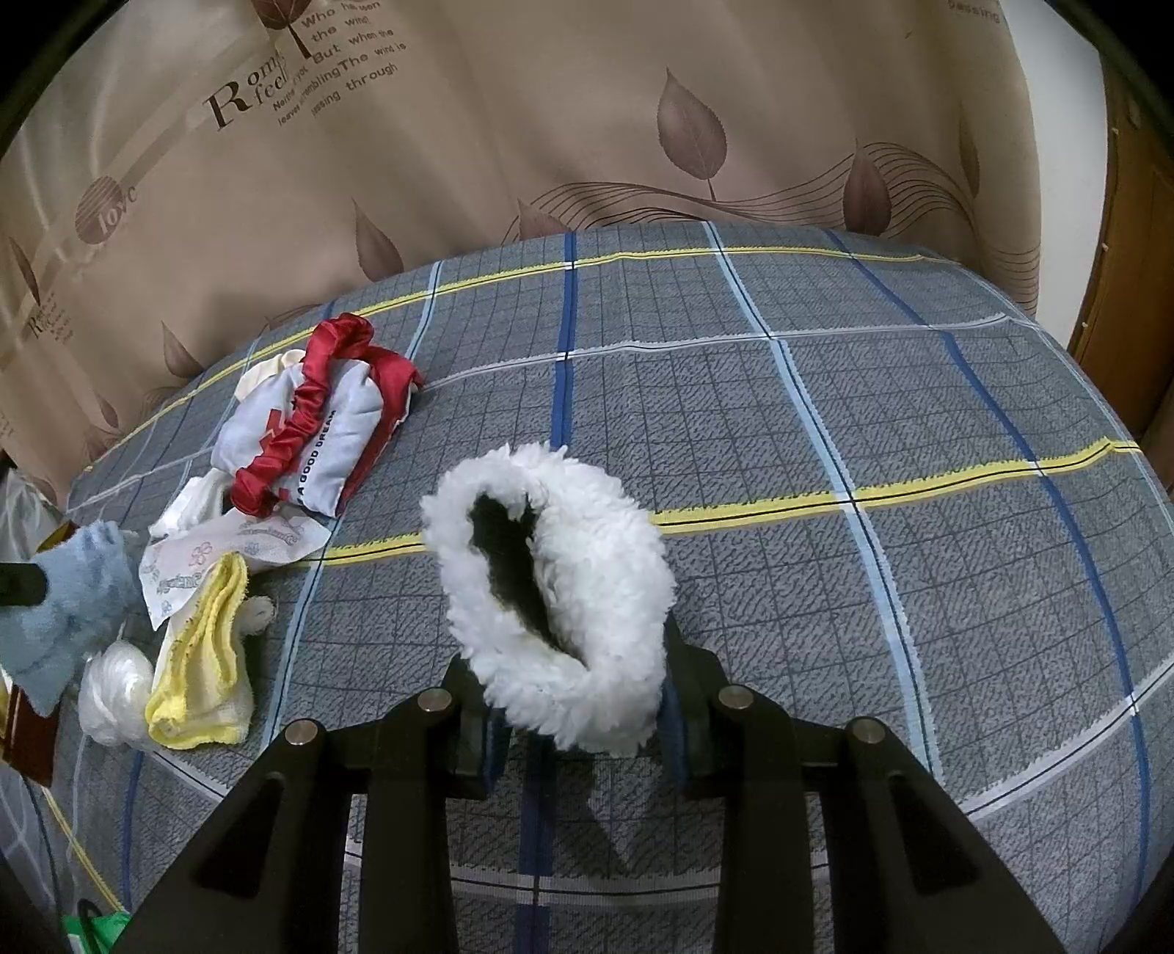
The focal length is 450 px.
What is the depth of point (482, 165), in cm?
26.0
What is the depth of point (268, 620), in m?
0.150
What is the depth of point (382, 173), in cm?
25.1
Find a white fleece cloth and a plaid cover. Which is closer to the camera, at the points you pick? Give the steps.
White fleece cloth: at (601, 571), depth ≈ 8.6 cm
Plaid cover: at (931, 534), depth ≈ 12.0 cm
Compare the depths: 8.6 < 12.0
Closer to the camera: white fleece cloth
